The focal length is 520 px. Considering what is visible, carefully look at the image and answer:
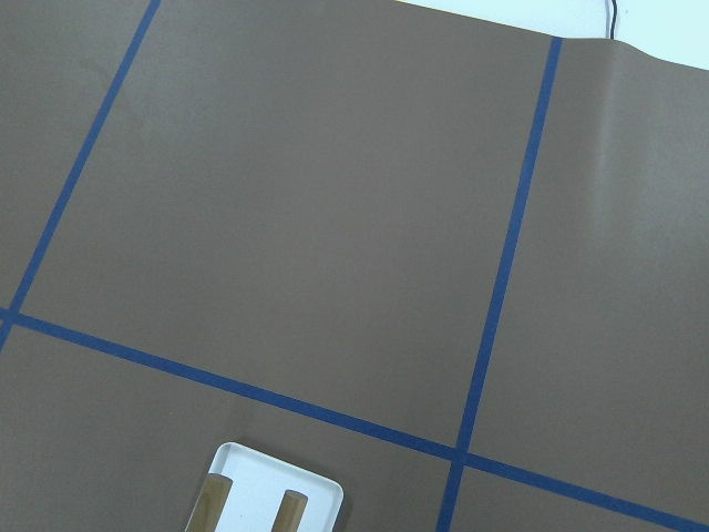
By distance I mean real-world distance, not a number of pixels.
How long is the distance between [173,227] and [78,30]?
24.4 centimetres

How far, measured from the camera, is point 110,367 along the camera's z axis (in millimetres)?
438

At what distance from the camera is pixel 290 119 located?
0.49 metres

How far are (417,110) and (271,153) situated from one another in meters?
0.14

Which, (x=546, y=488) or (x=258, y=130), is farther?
(x=258, y=130)

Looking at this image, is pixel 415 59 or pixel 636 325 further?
pixel 415 59

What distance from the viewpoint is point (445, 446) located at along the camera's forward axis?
41.1 cm

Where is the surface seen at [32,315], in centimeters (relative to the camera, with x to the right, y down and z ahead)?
(-28.3, 4.1, 45.2)

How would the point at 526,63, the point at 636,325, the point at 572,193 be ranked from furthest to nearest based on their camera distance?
the point at 526,63, the point at 572,193, the point at 636,325

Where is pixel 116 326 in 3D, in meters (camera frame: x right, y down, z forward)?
(-0.206, 0.050, 0.446)

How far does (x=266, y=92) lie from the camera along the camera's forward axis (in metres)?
0.49

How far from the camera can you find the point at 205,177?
476 millimetres

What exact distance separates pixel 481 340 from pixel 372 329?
0.09 meters

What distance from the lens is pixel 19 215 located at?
475mm

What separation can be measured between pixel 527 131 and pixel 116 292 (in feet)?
1.30

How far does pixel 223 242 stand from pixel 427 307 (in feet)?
0.62

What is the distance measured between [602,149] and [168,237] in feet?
1.31

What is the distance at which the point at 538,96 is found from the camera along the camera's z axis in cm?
48.2

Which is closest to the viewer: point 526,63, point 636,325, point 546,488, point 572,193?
point 546,488

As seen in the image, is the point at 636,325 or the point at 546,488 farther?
the point at 636,325

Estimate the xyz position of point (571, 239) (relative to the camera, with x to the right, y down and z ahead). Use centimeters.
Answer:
(18.7, -2.5, 44.7)

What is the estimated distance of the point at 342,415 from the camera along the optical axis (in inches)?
16.54

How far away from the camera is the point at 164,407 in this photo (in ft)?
1.40
